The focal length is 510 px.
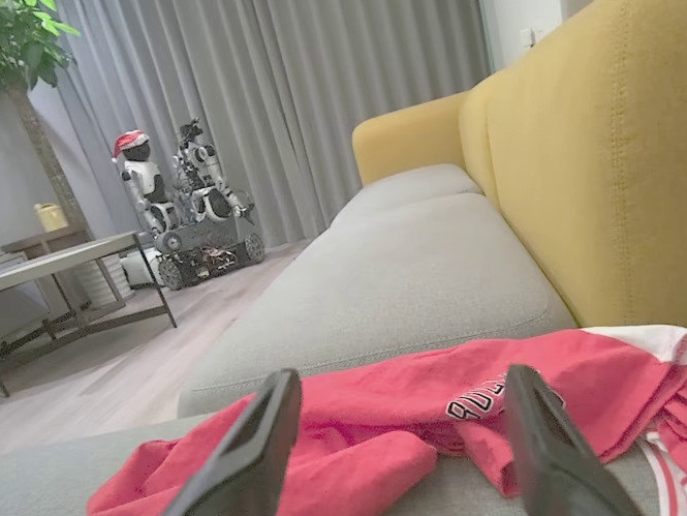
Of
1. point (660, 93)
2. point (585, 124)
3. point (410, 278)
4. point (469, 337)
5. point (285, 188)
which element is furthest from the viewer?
point (285, 188)

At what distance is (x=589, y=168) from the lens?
53.5cm

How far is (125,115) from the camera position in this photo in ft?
13.27

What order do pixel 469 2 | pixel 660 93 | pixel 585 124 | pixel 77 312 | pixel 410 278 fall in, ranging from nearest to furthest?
pixel 660 93
pixel 585 124
pixel 410 278
pixel 77 312
pixel 469 2

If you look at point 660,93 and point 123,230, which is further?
point 123,230

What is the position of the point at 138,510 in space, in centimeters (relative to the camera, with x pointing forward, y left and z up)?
(26.8, 11.1, -13.6)

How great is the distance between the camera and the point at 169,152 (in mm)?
4065

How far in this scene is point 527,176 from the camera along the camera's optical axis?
902 mm

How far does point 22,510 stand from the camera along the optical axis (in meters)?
0.41

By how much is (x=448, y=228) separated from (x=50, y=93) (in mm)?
3759

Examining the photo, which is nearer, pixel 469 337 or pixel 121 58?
pixel 469 337

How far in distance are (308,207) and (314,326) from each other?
3295 mm

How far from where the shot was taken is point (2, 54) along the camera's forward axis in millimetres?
3197

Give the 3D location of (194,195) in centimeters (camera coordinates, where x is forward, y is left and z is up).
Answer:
(364.7, 98.6, 39.9)

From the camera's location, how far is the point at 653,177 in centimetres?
48.2

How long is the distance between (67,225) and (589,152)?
3185mm

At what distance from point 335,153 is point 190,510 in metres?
3.87

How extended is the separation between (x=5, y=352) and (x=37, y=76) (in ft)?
5.27

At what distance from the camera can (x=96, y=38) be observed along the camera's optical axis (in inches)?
156.64

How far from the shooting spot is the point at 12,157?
3396 millimetres

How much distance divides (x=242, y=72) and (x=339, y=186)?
1.00 m

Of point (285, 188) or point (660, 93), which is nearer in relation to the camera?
point (660, 93)

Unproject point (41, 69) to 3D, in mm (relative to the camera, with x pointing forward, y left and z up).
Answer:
(3270, 1718, 1059)
